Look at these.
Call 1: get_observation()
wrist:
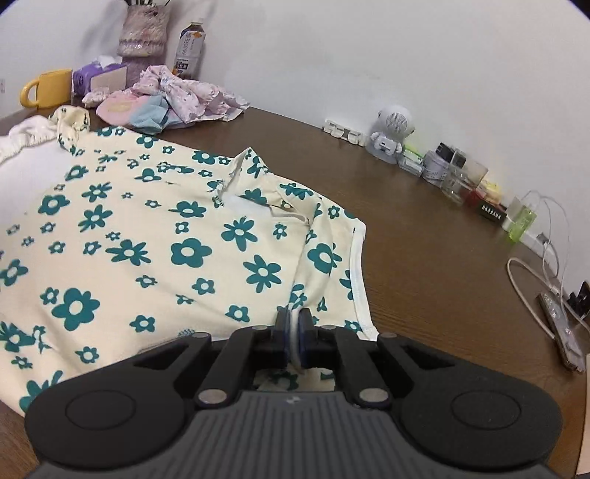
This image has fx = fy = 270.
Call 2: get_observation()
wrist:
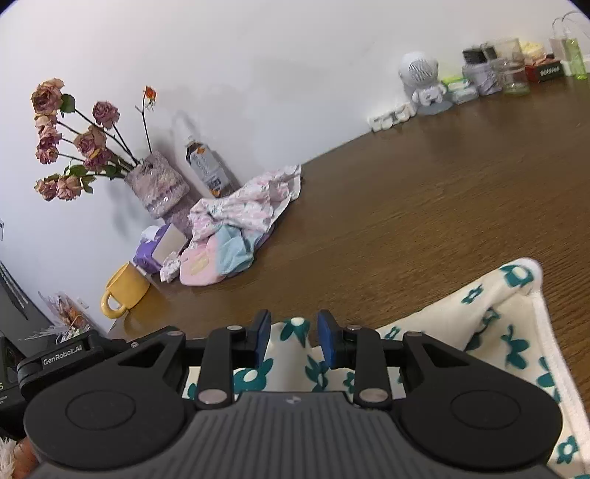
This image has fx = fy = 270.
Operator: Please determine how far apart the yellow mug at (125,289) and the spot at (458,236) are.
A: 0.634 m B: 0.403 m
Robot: A
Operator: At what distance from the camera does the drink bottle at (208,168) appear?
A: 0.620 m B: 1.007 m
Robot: A
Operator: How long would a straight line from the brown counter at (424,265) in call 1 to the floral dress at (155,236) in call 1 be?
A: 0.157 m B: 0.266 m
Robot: B
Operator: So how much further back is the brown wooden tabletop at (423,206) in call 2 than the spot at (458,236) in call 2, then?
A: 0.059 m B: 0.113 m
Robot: A
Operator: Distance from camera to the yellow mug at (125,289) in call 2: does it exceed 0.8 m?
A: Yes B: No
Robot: B
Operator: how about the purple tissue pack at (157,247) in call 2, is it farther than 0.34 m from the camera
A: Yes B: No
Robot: A
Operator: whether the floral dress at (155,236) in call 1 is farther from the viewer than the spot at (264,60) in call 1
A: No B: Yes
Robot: A
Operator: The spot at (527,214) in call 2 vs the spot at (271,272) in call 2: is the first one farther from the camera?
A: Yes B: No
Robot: B
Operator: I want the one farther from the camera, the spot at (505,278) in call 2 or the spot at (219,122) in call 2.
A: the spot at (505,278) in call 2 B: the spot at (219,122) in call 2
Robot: B
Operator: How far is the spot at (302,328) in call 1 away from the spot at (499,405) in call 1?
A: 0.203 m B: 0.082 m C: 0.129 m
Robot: B
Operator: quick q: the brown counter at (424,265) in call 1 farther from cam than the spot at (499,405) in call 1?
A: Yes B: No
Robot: A
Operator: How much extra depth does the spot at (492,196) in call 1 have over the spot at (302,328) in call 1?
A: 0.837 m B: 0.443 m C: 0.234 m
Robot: B
